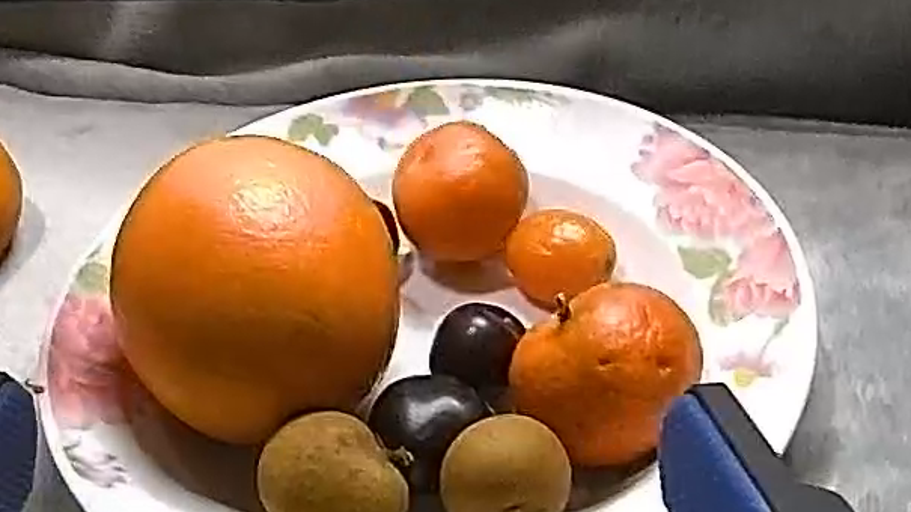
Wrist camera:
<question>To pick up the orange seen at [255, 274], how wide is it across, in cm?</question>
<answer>6.2</answer>
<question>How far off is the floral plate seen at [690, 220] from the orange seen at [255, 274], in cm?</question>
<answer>11.5</answer>
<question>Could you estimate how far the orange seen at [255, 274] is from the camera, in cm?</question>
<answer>18.0</answer>
